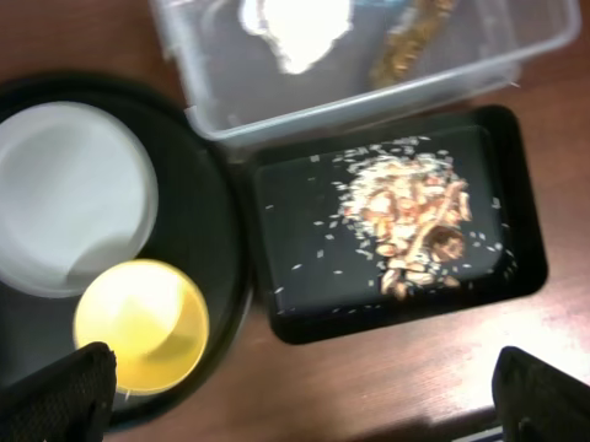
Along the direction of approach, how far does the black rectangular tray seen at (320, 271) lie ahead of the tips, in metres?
The black rectangular tray seen at (320, 271) is 0.279 metres ahead.

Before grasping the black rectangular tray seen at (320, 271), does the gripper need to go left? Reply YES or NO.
NO

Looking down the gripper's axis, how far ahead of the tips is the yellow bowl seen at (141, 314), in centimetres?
24.9 centimetres along the approach axis.

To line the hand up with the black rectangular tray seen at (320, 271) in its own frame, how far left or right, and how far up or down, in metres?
The sideways and vertical offset from the gripper's axis to the black rectangular tray seen at (320, 271) is 0.017 metres to the right and 0.147 metres down.

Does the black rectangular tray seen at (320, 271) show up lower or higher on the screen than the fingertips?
In the photo, the black rectangular tray seen at (320, 271) appears higher than the fingertips.

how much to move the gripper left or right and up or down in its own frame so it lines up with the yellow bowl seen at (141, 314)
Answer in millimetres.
In gripper coordinates, pointing the fingers straight at the yellow bowl seen at (141, 314) calls for a shift of 161 millimetres to the left and 180 millimetres down.

